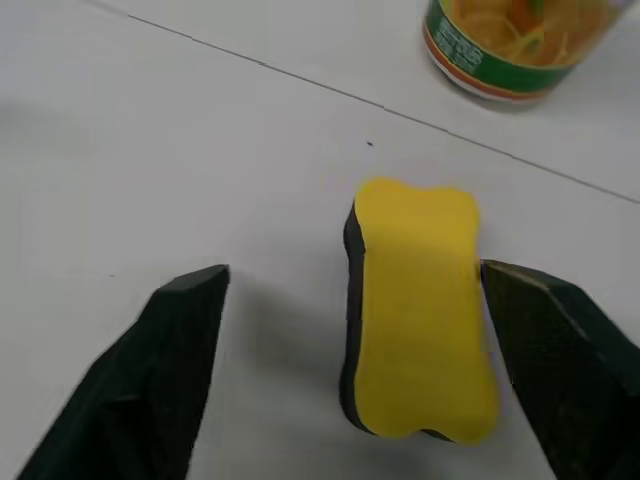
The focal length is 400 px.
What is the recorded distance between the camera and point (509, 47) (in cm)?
13.9

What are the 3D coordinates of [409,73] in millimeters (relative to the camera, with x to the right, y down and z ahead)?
(41, -72, 170)

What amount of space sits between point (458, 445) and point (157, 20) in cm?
19.1

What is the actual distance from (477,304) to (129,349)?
3.26 inches

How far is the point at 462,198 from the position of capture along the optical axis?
12.0 centimetres

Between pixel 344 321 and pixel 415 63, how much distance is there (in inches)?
4.78

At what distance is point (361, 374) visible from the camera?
0.09m

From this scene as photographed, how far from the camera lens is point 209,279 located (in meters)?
0.09

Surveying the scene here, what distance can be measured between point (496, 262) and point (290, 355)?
0.198 feet

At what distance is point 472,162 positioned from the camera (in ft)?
0.52

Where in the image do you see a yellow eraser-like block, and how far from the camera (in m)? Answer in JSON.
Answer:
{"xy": [420, 306], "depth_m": 0.101}

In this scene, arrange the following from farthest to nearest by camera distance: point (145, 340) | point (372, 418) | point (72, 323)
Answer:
point (72, 323) → point (372, 418) → point (145, 340)

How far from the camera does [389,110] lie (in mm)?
163

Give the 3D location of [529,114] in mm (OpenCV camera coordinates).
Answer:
(94, -55, 170)

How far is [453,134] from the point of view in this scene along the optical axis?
16.2 cm

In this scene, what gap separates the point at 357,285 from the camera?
0.11m

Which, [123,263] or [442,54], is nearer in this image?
[123,263]

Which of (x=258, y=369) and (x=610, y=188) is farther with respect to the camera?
(x=610, y=188)
